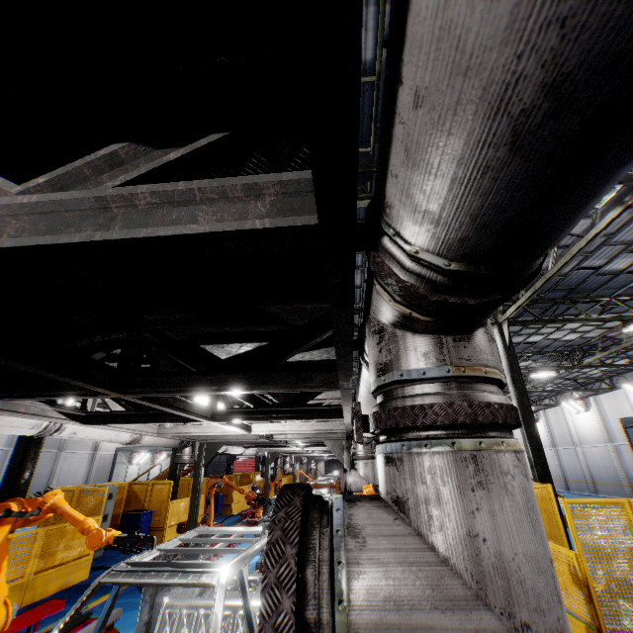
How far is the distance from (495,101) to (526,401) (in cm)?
1408

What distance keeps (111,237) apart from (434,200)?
0.84 metres

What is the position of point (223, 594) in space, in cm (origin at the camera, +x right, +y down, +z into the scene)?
(-91, 270, 307)

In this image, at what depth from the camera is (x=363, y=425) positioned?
3.95 feet

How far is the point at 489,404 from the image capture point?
0.99 meters

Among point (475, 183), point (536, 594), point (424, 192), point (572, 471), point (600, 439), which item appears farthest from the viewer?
point (572, 471)

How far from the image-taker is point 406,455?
1009mm

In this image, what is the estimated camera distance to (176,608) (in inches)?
181

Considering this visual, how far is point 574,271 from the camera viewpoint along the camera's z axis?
11.7 meters

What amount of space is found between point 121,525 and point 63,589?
433 cm

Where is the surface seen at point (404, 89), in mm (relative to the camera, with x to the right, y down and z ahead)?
(143, -372, 518)

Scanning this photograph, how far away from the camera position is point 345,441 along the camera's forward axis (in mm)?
8172

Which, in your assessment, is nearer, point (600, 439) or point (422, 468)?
point (422, 468)

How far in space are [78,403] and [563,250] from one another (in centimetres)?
3543

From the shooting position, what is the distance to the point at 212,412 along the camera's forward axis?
4.69 m

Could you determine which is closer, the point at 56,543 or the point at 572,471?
the point at 56,543

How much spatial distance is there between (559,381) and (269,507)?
93.4 ft

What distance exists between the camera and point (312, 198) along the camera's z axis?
3.02ft

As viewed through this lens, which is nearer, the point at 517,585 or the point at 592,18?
the point at 592,18

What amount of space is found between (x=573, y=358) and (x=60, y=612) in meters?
25.4

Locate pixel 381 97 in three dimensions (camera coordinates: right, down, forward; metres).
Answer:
(1.24, -4.20, 6.07)

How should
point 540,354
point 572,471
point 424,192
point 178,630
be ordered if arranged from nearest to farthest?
point 424,192
point 178,630
point 540,354
point 572,471

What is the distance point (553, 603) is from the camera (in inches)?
32.5
